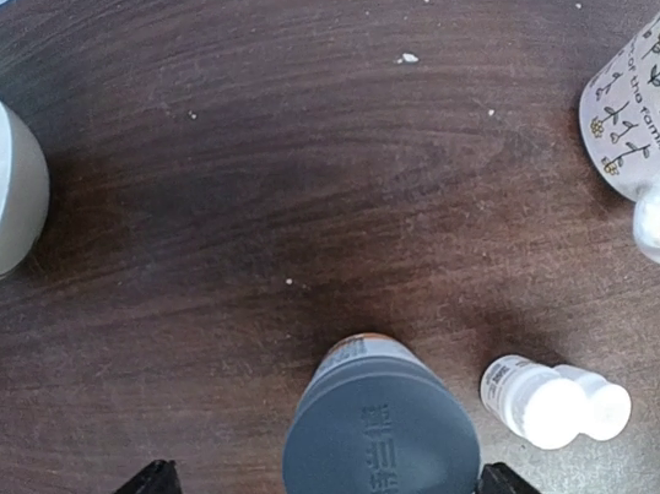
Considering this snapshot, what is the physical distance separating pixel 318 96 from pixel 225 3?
9.8 centimetres

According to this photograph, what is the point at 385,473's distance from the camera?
91mm

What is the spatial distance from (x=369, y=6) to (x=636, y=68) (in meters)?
0.154

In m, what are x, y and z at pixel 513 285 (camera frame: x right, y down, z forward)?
(0.095, 0.019, 0.200)

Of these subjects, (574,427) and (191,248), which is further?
(191,248)

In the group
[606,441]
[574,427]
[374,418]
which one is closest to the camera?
[374,418]

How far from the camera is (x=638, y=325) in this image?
0.630 feet

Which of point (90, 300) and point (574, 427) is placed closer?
point (574, 427)

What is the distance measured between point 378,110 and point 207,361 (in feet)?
0.529

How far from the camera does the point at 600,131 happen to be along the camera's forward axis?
0.181 metres

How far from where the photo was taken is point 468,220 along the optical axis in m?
0.205

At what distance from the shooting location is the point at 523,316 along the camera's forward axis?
0.648ft

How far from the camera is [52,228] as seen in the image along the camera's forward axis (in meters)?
0.219

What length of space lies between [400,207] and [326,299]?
0.196 feet

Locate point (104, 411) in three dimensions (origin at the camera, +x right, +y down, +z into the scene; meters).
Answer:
(-0.132, 0.094, 0.204)

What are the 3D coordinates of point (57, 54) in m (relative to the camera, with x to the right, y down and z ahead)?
(-0.199, -0.146, 0.237)

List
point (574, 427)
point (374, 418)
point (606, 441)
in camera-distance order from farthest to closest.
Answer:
point (606, 441)
point (574, 427)
point (374, 418)

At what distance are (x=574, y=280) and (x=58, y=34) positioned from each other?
0.385 m

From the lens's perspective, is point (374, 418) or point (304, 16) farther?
point (304, 16)

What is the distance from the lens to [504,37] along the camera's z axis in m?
0.217

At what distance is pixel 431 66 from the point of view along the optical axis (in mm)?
217

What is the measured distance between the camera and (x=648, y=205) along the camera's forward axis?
0.558 ft

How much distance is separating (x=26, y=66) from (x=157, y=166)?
0.542 ft
